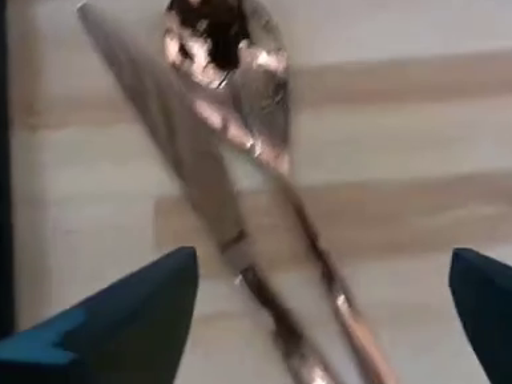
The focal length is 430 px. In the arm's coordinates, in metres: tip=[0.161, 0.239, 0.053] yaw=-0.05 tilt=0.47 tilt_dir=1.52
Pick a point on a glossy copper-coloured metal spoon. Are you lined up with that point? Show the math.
Glossy copper-coloured metal spoon: at (224, 48)
Going straight down, the gripper lands at: (313, 257)
Gap right in the picture ~ -0.032 m
Gap up in the picture ~ 0.074 m
Picture right, in the arm's axes = (cos(yaw), sin(yaw)) = (cos(-0.05), sin(-0.05)) = (0.999, -0.050)
Picture up, in the arm's axes = (-sin(yaw), cos(yaw)) = (0.050, 0.999)
Move = gap right * picture right + gap up * picture up = -0.032 * (0.999, -0.050) + 0.074 * (0.050, 0.999) = (-0.028, 0.076) m
Goal = tip + move = (0.161, 0.239) + (-0.028, 0.076) = (0.133, 0.315) m
Distance to move = sqrt((-0.028)**2 + 0.076**2) = 0.081 m
Lined up (within 0.02 m)? 0.081 >= 0.02, so no
